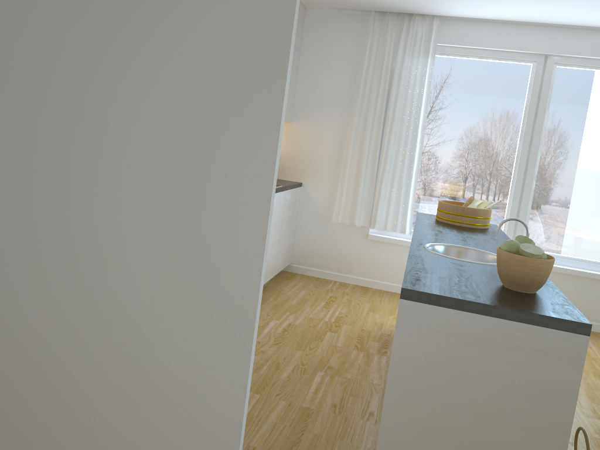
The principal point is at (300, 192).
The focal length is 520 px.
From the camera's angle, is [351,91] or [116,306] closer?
[116,306]

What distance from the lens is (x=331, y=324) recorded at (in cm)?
405

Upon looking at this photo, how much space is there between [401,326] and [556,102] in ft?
12.7

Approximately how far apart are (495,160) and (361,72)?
1543 mm

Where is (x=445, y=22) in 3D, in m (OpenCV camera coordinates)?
(1.38, -1.61, 4.92)

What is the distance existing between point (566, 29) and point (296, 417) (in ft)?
13.5

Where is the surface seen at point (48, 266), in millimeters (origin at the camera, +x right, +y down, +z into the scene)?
(-513, 152, 1056)

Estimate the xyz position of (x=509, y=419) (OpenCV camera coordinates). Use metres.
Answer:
(0.70, 0.75, 1.72)

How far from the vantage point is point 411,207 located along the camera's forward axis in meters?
5.07

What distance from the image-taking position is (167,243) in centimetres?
99

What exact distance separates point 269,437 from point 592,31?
4363 mm

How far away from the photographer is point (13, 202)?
1.07 m

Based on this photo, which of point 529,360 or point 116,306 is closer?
point 116,306

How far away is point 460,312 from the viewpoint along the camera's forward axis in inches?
68.3

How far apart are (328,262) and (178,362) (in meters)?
4.41

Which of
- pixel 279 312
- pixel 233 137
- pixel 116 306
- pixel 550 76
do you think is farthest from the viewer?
pixel 550 76

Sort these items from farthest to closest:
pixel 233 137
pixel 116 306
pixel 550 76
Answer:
pixel 550 76
pixel 116 306
pixel 233 137

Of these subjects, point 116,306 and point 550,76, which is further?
point 550,76

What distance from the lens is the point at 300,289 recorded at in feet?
16.0

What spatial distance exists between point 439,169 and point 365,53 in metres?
1.35

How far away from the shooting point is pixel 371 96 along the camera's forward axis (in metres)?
5.07

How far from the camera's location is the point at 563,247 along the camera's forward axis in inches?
193

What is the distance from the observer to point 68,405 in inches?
42.1
